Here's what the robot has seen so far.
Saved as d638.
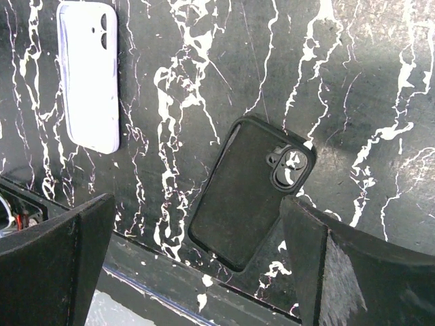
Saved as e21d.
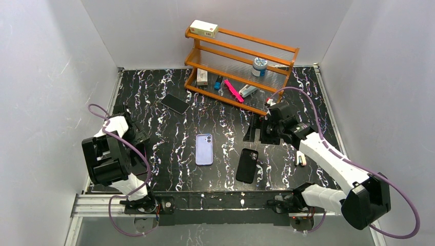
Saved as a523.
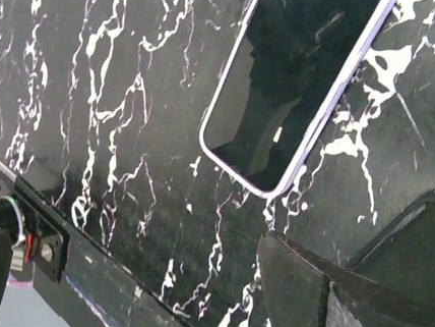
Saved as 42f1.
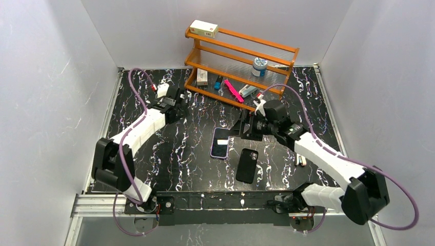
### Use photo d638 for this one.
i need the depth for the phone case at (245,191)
Roughly 27.2 cm from the viewpoint.

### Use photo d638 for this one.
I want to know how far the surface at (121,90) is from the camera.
30.6 cm or so.

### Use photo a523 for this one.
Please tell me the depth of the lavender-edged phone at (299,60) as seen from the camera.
Approximately 26.7 cm.

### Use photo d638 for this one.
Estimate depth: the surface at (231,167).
The surface at (231,167) sits about 27.0 cm away.

